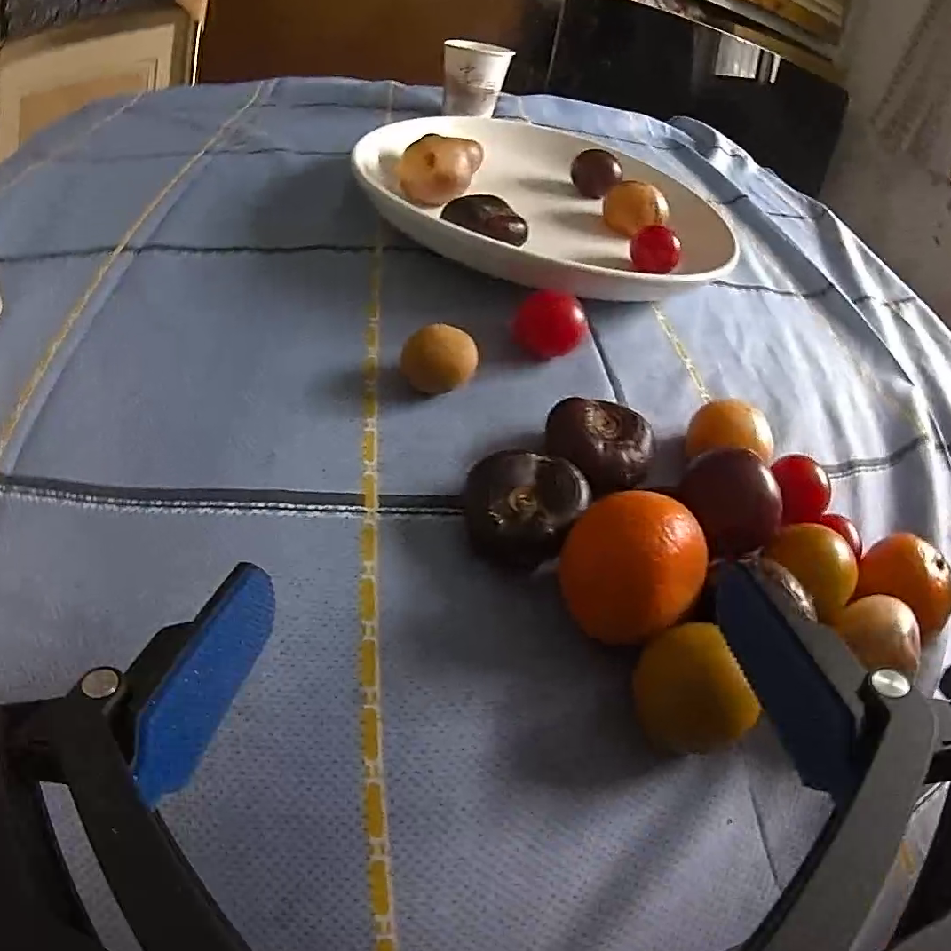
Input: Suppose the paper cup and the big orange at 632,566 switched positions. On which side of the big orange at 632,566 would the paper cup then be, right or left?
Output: right
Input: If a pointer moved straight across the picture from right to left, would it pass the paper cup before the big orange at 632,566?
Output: no
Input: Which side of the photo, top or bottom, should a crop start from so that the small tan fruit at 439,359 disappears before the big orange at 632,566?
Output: top
